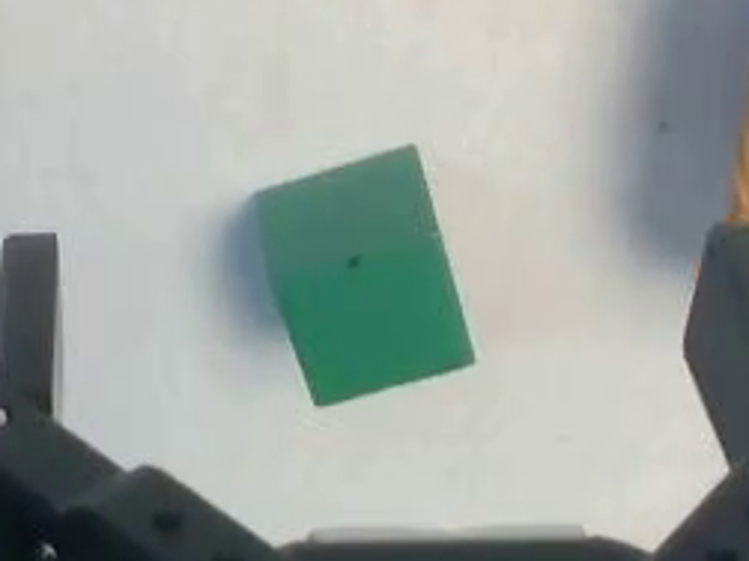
Prompt: How wide is the green cube from the gripper's point of view?
Response: 4.9 centimetres

Prompt: What's the camera depth reading for the green cube?
Response: 51.9 centimetres

